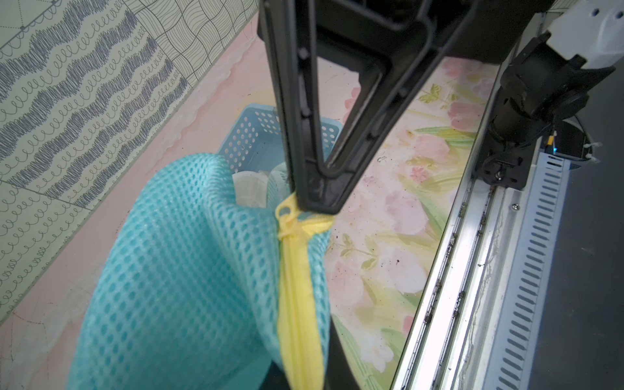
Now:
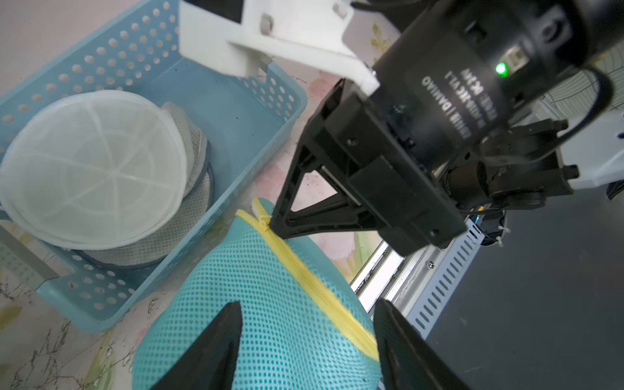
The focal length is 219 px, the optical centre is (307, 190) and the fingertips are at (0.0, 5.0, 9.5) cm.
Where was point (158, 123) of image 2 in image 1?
[259, 181]
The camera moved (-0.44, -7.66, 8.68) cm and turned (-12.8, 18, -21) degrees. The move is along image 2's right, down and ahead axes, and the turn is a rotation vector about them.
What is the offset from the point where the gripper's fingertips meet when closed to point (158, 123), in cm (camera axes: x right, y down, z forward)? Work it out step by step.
Same point in image 1: (259, 181)
Lens distortion: small
Corrected for the turn = (259, 181) rotated by (12.8, -18, 21) degrees = (194, 93)
Shift in x = 194 − 158 = 36 px
Pixels from centre = 194 − 307 = -113 px
Depth = (focal length × move right − pixels from centre × move ahead) / shift = (219 × (-0.44) − (-113) × 8.68) / 36 = (-96.36 − (-980.84)) / 36 = 884.48 / 36 = 24.6 cm
Right of the camera ≈ -16.7 cm
Down from the camera ≈ -7.0 cm
Offset = (right, down, depth) − fingertips = (-16.7, -7.0, 24.6) − (0.0, 5.0, 9.5) = (-16.7, -12.0, 15.1) cm
If I closed now, would that point be between the fingertips? no
